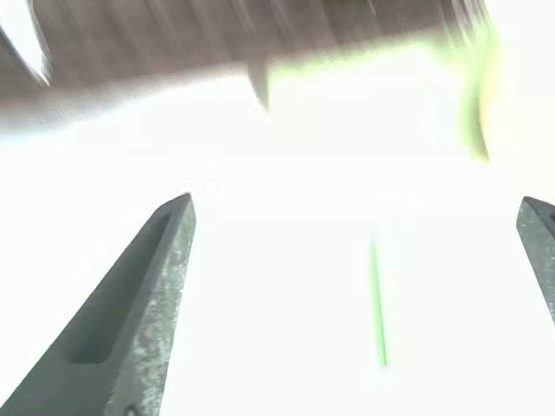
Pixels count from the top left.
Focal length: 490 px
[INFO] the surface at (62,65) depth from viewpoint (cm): 28.1
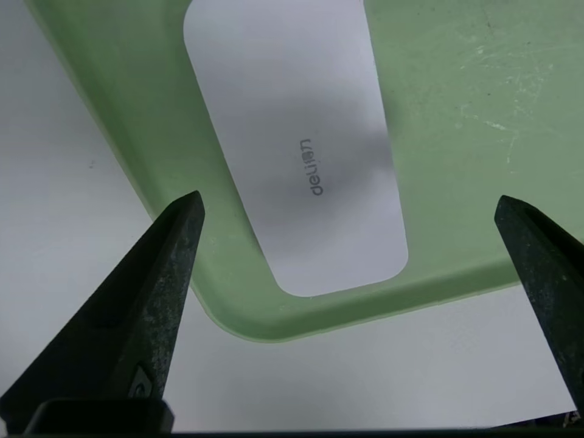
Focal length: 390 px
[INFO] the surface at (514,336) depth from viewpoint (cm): 22.4
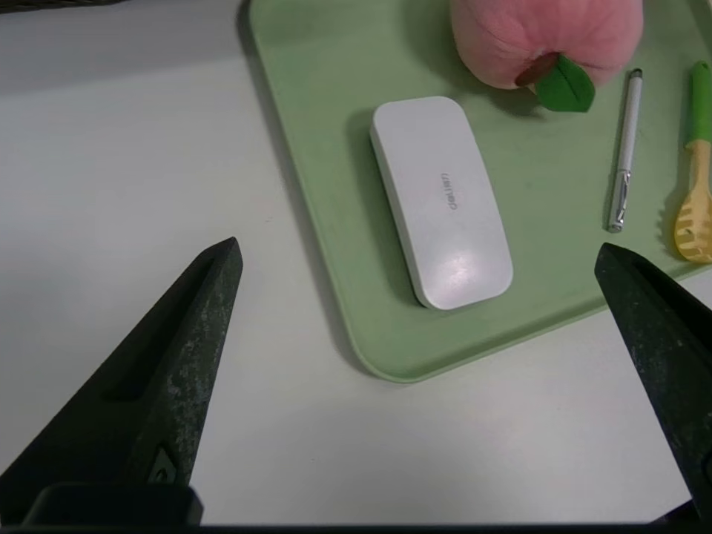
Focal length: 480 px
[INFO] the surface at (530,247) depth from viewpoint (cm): 31.8
